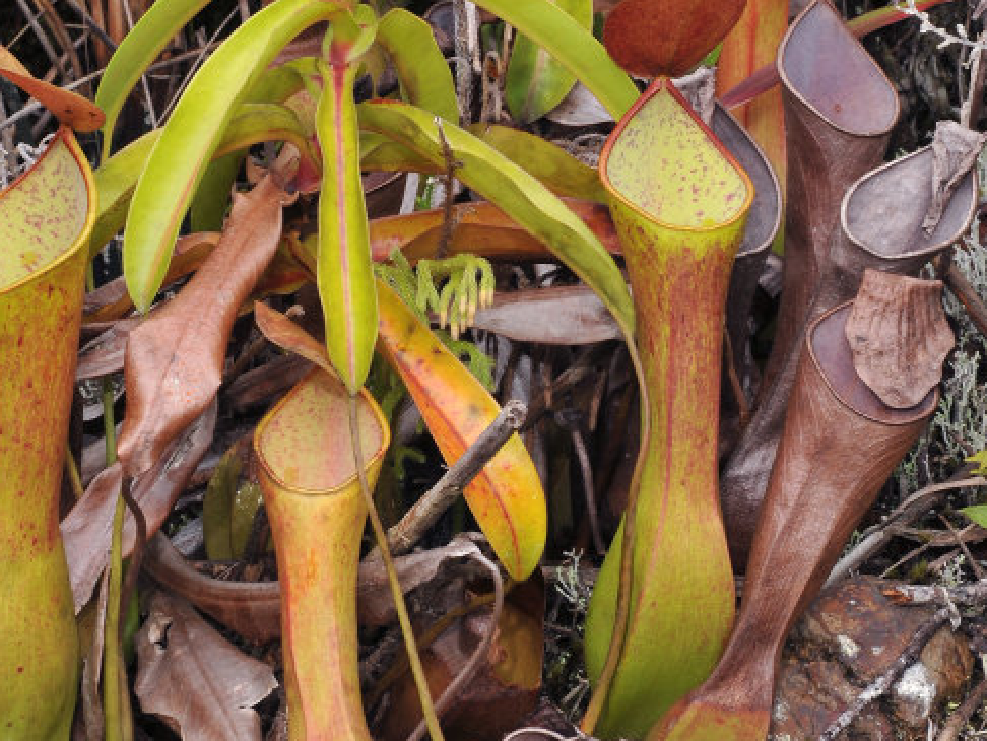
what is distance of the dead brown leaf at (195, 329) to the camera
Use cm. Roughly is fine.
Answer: 61
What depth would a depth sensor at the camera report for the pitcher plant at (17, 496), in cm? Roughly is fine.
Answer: 60
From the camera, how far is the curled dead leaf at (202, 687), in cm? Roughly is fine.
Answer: 63
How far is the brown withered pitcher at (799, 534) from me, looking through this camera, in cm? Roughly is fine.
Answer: 61
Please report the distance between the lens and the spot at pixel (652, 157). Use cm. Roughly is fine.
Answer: 61
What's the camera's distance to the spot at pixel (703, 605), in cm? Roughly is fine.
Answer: 61
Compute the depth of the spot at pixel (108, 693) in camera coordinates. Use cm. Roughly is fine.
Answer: 62
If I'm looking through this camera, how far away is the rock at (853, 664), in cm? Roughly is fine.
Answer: 64
